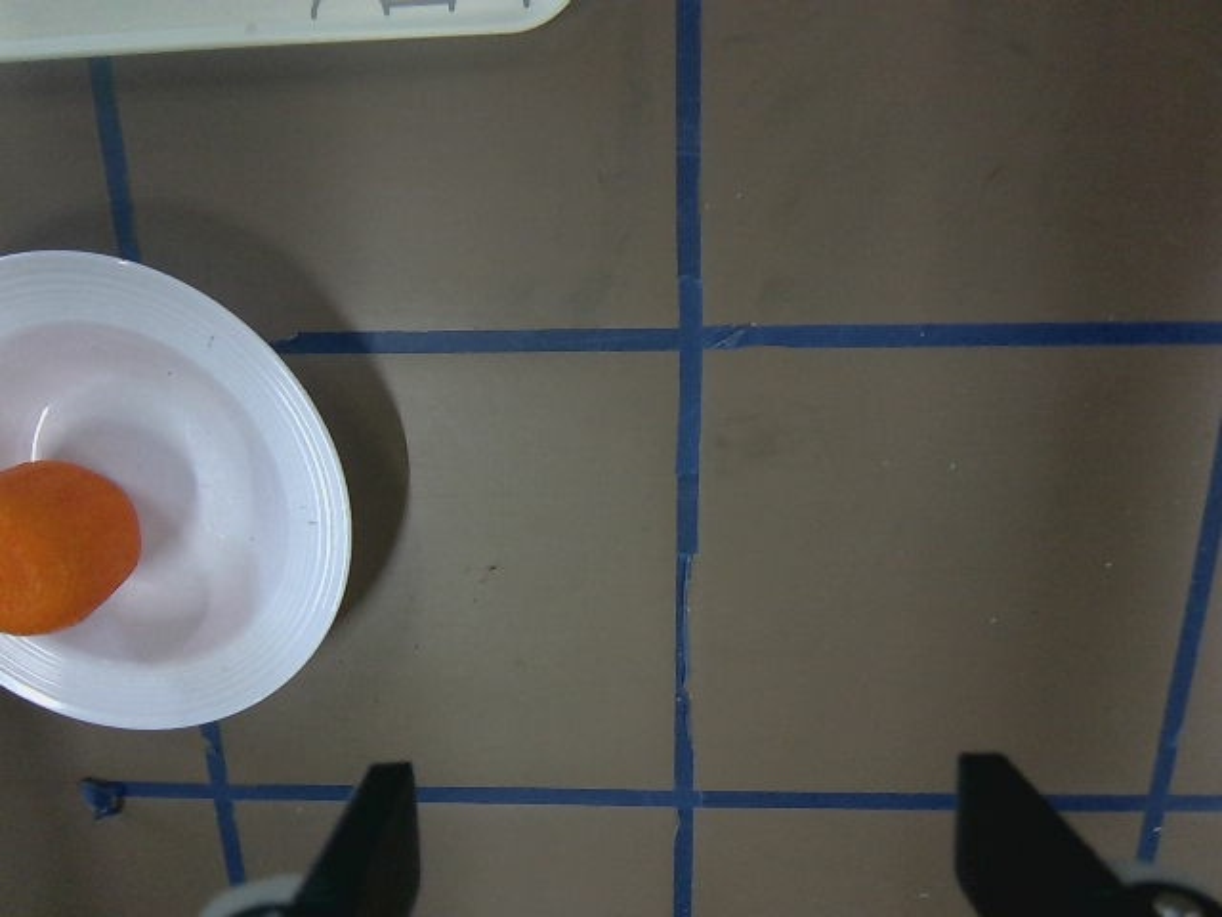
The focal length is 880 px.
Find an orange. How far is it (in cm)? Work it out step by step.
Location: (69, 526)
Opposite edges: (70, 463), (70, 625)
Size in the image = 625 - 463 = 162 px
Real size ~ 7.4 cm
Distance from the camera = focal length * real size / size in the image = 880 * 7.4 / 162 = 40.2 cm
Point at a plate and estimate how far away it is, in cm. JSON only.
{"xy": [134, 381], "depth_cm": 39.3}
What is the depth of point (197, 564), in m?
0.426
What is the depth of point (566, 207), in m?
0.374
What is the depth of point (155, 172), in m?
0.376
